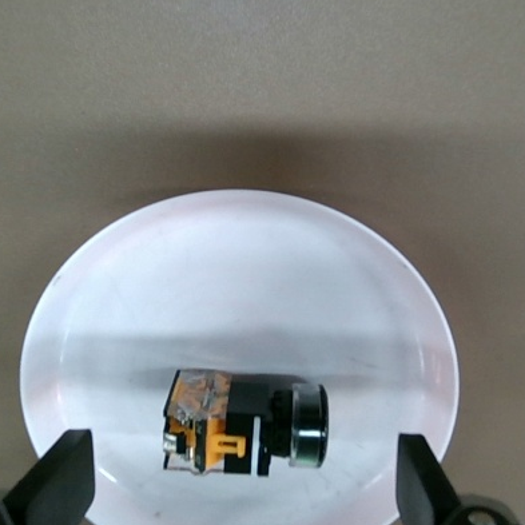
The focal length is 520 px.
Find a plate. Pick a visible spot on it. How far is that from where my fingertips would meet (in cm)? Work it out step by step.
Where the fingertips would meet: pixel (249, 445), depth ≈ 16.4 cm
Plate: pixel (229, 281), depth ≈ 22.0 cm
Ahead = object depth − fingertip depth = 22.0 − 16.4 = 5.6 cm
Right of the fingertips ≈ -1.2 cm
Down from the fingertips ≈ -5.0 cm
Straight-line distance = √(ahead² + right² + down²) = √(5.6² + (-1.2)² + (-5.0)²) = 7.6 cm
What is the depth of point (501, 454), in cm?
25.1
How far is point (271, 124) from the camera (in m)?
0.206
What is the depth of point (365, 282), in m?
0.220
